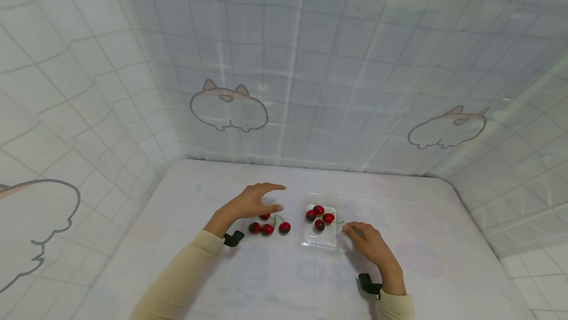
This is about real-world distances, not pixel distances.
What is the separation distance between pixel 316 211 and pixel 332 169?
214 millimetres

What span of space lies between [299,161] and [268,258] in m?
0.350

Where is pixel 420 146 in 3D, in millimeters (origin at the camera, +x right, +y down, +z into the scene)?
(391, -46, 628)

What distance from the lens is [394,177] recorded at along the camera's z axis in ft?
2.499

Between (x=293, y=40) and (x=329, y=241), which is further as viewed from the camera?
(x=329, y=241)

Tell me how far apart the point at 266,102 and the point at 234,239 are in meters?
0.376

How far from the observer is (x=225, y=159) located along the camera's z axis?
2.458ft

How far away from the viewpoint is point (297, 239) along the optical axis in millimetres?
565

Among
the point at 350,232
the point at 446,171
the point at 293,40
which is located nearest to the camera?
the point at 293,40

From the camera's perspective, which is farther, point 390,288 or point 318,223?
point 318,223

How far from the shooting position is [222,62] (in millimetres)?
452

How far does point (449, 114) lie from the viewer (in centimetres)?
52.5

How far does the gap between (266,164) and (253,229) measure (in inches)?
10.36

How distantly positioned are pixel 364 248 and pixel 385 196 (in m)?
0.267

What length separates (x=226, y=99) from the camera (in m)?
0.522

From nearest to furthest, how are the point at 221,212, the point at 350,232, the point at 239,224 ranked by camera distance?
the point at 221,212, the point at 350,232, the point at 239,224

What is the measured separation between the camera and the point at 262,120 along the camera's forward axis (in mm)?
581

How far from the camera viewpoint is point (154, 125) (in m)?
0.594

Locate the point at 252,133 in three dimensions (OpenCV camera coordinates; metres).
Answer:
(-0.120, -0.090, 0.622)

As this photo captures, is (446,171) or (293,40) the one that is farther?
(446,171)

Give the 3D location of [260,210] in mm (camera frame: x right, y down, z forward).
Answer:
(-71, 126, 467)

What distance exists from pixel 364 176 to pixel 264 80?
0.503 meters

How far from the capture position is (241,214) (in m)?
0.447
